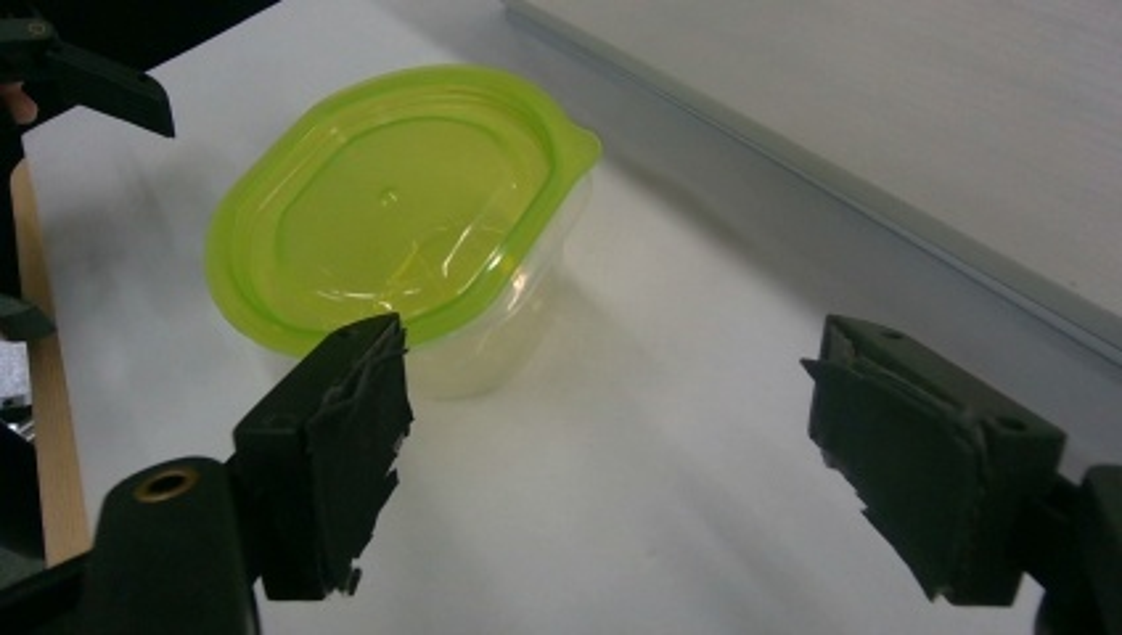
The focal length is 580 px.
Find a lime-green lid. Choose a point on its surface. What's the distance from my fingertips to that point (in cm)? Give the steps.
Where the fingertips would meet: at (605, 350), depth ≈ 11.2 cm
Lime-green lid: at (385, 218), depth ≈ 16.1 cm
Forward = object depth − fingertip depth = 16.1 − 11.2 = 4.9 cm
Right of the fingertips ≈ -5.8 cm
Down from the fingertips ≈ -3.4 cm
Straight-line distance = √(forward² + right² + down²) = √(4.9² + (-5.8)² + (-3.4)²) = 8.3 cm
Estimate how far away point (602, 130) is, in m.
0.242
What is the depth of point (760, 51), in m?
0.225
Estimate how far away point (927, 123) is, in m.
0.190
